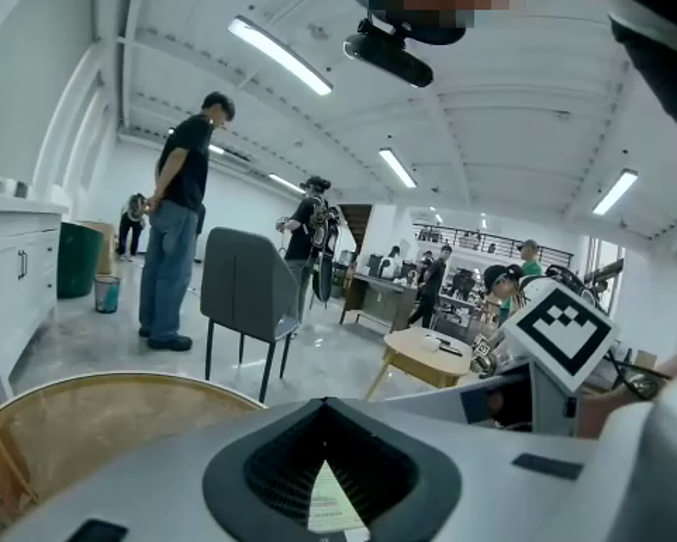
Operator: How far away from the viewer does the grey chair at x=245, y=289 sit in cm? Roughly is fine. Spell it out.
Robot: Seventy-seven centimetres.
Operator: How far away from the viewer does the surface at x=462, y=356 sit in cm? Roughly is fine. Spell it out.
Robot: One hundred eighteen centimetres.
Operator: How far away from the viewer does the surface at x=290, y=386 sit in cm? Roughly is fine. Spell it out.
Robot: One hundred sixteen centimetres.
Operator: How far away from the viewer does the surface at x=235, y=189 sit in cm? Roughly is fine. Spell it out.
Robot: Four hundred seventy-one centimetres.
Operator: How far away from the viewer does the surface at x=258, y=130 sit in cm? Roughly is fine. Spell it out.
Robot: Three hundred fifty-six centimetres.
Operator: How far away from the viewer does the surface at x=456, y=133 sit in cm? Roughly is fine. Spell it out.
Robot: Two hundred forty-eight centimetres.
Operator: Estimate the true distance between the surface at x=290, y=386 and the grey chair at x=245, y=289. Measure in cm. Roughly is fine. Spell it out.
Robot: Seventy-five centimetres.
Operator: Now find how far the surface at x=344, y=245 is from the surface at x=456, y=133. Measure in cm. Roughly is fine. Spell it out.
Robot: Three hundred sixty-two centimetres.
